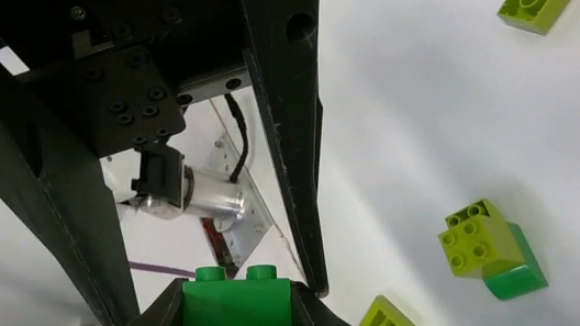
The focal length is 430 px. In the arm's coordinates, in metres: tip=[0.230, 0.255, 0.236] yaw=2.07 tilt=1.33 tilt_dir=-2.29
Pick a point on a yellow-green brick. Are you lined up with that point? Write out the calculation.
Yellow-green brick: at (385, 324)
Spot straight below the gripper: (543, 317)
Gap right in the image ≈ -0.116 m
Gap up in the image ≈ 0.003 m
Image right, in the arm's axes = (cos(yaw), sin(yaw)) = (cos(2.07), sin(2.07)) = (-0.479, 0.878)
Image up, in the arm's axes = (-sin(yaw), cos(yaw)) = (-0.878, -0.479)
Move = gap right × image right + gap up × image up = -0.116 × (-0.479, 0.878) + 0.003 × (-0.878, -0.479) = (0.053, -0.103) m
Target = tip + move = (0.230, 0.255) + (0.053, -0.103) = (0.283, 0.152) m
Distance to move = √(0.053² + (-0.103)²) = 0.116 m
Lined up (within 0.02 m)? 0.116 ≥ 0.02, so no
